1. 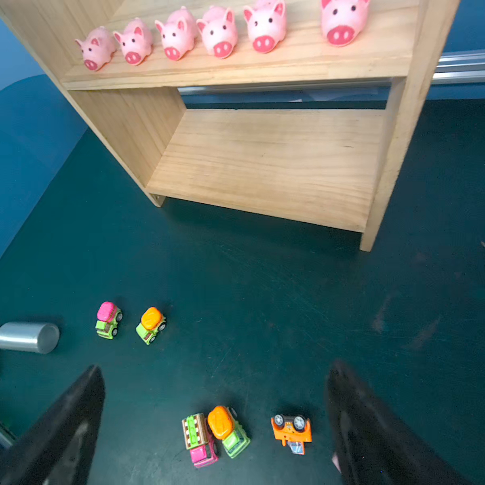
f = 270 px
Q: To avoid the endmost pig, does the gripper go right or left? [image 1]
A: right
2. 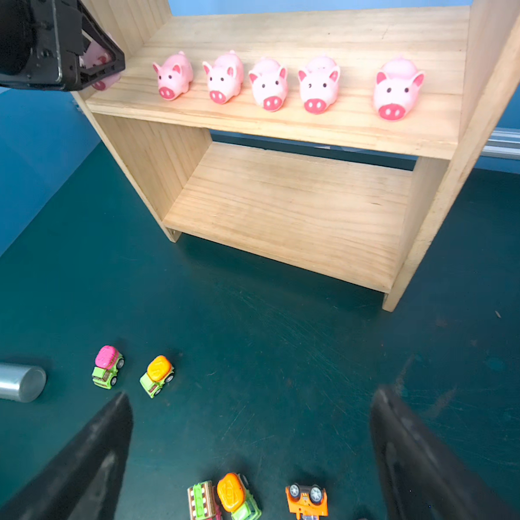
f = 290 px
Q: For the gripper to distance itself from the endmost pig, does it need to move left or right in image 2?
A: right
